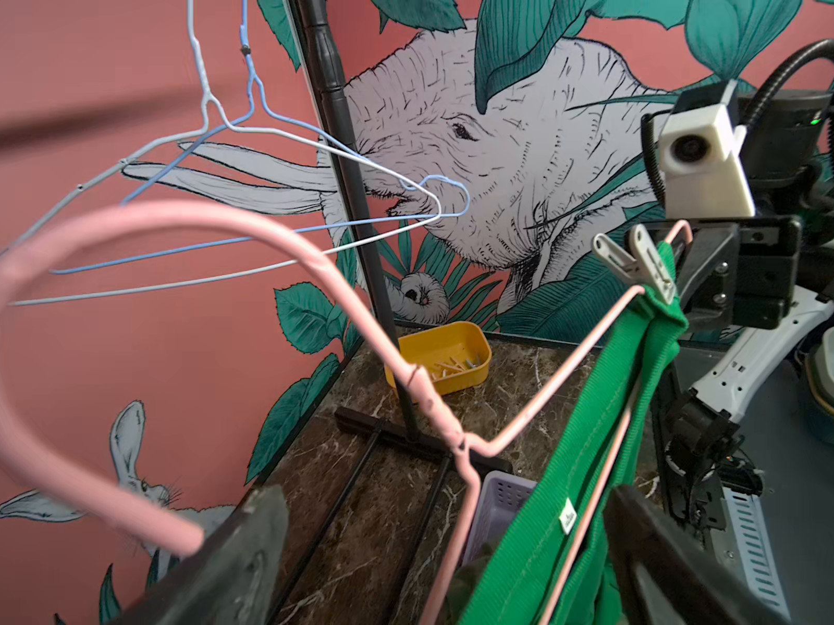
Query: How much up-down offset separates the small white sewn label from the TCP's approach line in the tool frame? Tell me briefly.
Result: Just 5.5 cm down.
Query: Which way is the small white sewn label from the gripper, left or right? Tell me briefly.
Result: Right, that's it.
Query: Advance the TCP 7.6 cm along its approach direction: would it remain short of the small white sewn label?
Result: no
